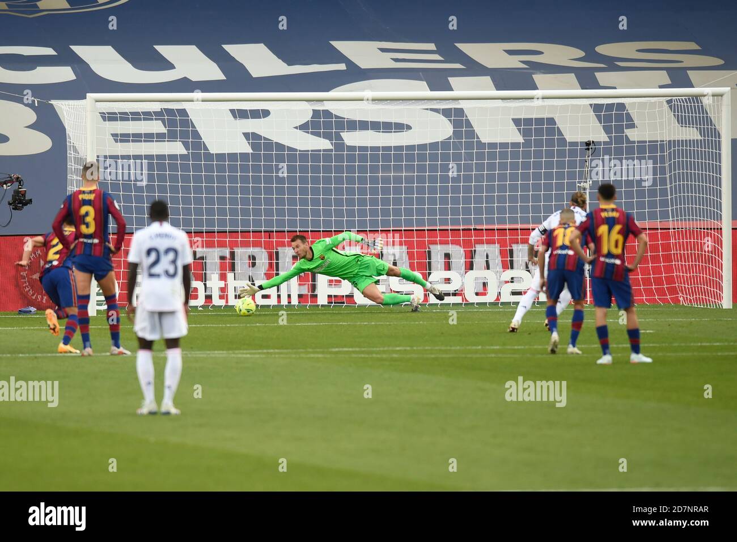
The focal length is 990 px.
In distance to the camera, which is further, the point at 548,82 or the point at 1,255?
the point at 548,82

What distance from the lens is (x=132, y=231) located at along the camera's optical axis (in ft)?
84.8

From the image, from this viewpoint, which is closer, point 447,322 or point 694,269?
point 447,322

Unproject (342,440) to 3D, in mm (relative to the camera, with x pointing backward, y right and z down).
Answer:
(-7039, -184, 1211)

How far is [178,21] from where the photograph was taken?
30.0 m

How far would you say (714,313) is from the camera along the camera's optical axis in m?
19.6

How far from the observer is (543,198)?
26797mm

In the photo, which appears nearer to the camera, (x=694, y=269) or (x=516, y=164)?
(x=694, y=269)

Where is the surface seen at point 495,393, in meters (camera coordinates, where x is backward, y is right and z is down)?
(-9.30, 1.20, 1.15)

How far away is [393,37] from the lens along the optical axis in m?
30.2

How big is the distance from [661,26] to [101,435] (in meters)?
27.0

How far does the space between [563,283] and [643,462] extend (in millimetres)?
6999

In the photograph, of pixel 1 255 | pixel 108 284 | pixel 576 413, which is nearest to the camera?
pixel 576 413

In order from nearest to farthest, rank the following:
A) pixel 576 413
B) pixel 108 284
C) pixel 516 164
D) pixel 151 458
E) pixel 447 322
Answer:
1. pixel 151 458
2. pixel 576 413
3. pixel 108 284
4. pixel 447 322
5. pixel 516 164

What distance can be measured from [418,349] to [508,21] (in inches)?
773

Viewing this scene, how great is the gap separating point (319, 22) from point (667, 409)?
78.8ft

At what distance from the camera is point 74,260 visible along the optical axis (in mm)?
12547

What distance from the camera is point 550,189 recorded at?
2691cm

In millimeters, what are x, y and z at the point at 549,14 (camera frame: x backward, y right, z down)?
(-30609, 5619, -7958)

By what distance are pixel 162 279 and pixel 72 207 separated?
4767 millimetres

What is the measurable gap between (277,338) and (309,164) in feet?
41.4

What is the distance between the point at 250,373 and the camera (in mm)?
10828

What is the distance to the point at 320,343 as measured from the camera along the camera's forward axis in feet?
46.8
